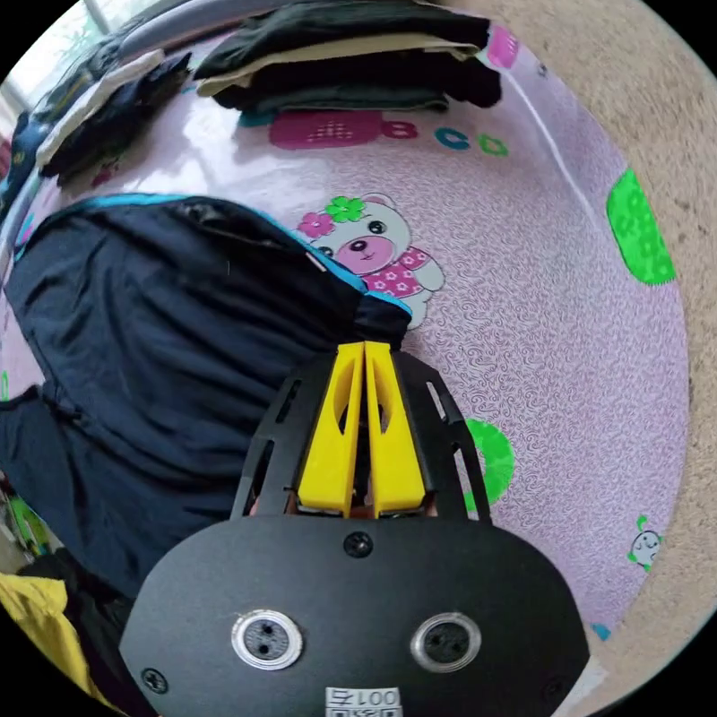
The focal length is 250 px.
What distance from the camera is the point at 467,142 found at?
0.221 metres

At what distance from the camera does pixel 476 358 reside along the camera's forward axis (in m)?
0.193

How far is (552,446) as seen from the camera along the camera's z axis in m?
0.183

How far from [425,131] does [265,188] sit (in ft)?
0.668

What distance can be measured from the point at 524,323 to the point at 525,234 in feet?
0.324

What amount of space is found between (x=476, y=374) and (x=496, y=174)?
0.232 metres

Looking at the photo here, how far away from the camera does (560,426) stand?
0.609 feet

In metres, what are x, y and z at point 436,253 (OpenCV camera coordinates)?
(0.068, -0.092, 0.203)

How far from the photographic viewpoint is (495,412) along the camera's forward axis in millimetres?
188

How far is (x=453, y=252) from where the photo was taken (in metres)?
0.204

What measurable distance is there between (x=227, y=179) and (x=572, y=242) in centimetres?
40.1

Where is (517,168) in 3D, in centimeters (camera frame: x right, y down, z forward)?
(19.8, -22.9, 21.8)

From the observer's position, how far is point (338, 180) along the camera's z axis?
0.212m

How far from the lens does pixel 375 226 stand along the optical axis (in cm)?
20.6

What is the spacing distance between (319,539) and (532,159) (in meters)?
0.423

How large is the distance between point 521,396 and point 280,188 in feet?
0.983

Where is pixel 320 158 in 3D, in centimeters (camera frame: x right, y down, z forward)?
(-4.1, -21.4, 21.6)

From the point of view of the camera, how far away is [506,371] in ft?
0.629
